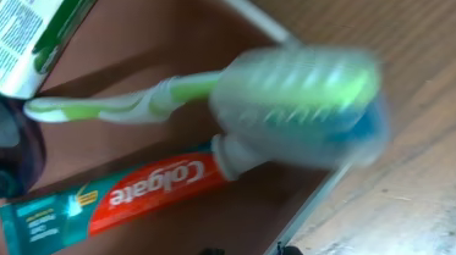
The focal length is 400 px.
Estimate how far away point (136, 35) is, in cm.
19.4
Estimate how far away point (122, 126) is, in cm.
19.5
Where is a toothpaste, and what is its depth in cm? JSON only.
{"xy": [50, 222], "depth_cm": 19.0}
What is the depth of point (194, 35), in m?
0.188
